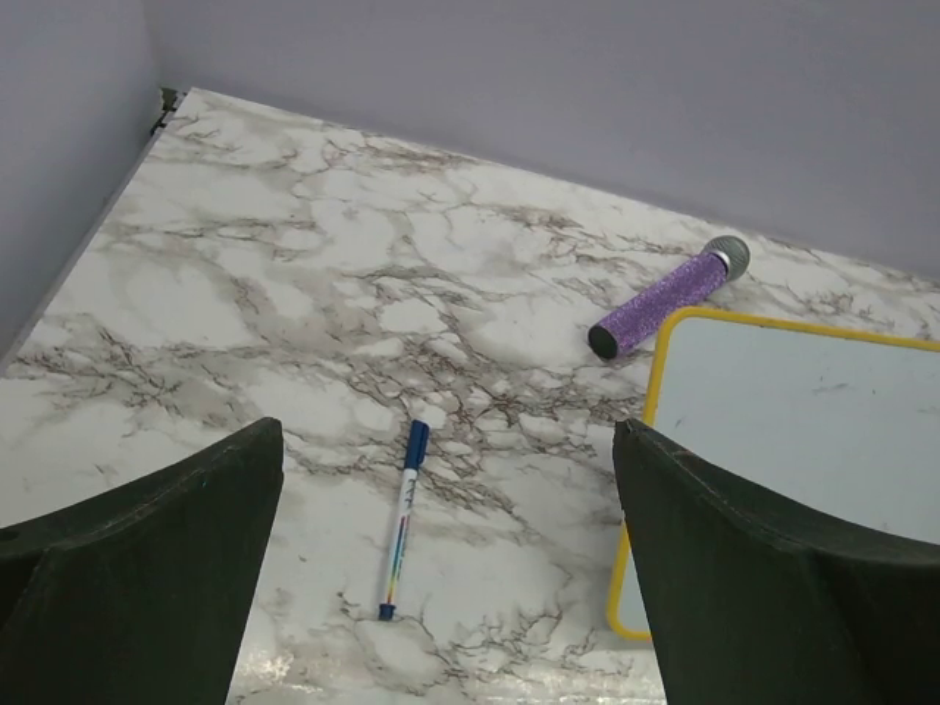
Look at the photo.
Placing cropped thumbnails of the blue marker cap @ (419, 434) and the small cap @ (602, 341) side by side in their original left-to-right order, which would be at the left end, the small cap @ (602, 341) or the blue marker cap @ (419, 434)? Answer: the blue marker cap
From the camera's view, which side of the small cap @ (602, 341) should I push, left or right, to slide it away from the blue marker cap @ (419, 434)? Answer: left
